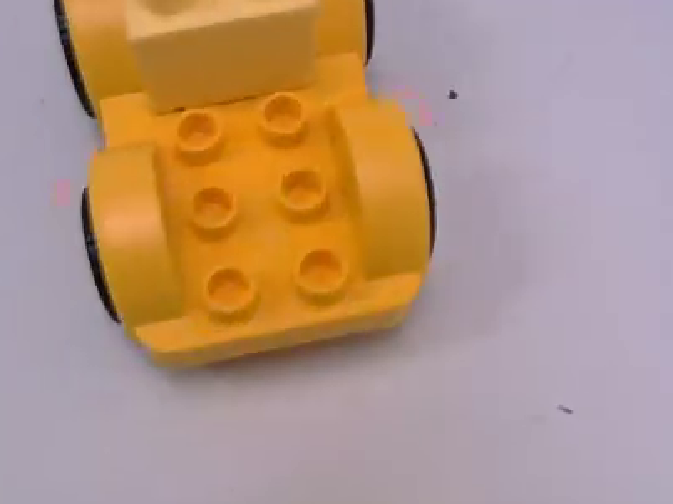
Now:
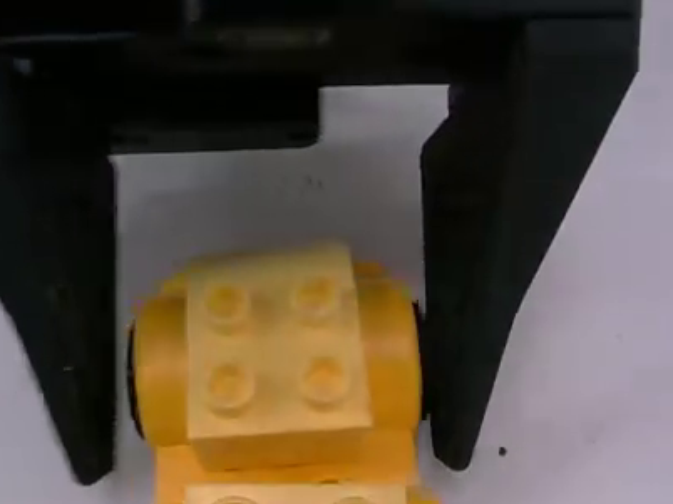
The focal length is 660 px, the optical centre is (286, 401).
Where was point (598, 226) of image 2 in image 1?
out of view
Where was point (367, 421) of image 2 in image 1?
[313, 0]
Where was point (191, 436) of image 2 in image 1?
[132, 39]
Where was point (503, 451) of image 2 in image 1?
[453, 94]
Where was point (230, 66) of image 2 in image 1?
out of view
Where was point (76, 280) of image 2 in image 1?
out of view
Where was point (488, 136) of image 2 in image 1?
out of view
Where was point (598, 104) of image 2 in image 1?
out of view
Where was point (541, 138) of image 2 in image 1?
out of view
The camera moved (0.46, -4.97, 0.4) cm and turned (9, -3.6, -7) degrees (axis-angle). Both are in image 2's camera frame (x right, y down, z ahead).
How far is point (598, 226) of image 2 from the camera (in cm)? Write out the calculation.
Same point in image 1: out of view, so can't triangulate
Estimated depth ≈ 17.2 cm
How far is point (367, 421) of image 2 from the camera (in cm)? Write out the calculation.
Same point in image 1: (313, 0)
Lens distortion: small
Without the rotation = (313, 0) rotated by (-9, 3.6, 7) degrees = (390, 136)
Shift in y = 136 - 421 = -285 px
Pixels from centre = 136 - 401 = -265 px
Depth = (focal length × move down - pixels from centre × move ahead) / shift = (660 × (-4.97) - (-265) × 0.4) / (-285) = (-3280.2 - (-106)) / (-285) = -3174.2 / (-285) = 11.1 cm
